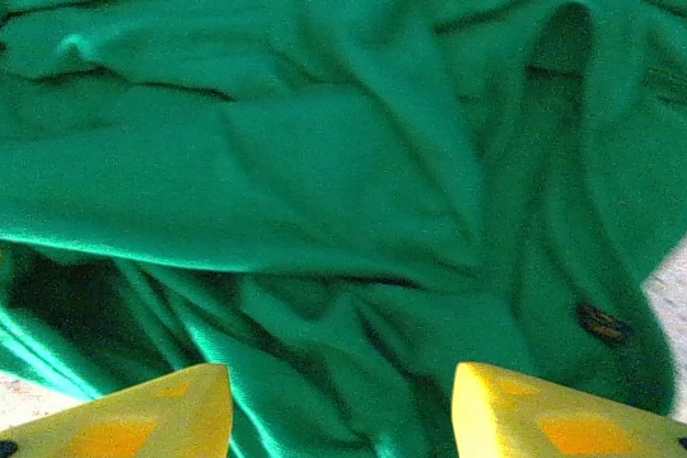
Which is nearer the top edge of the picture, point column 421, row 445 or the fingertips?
the fingertips
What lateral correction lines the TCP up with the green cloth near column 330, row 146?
left by 0.3 centimetres
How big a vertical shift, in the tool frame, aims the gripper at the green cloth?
up by 1.5 centimetres
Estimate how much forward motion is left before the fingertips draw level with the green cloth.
9.1 centimetres
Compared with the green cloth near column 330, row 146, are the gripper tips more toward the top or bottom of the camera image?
bottom
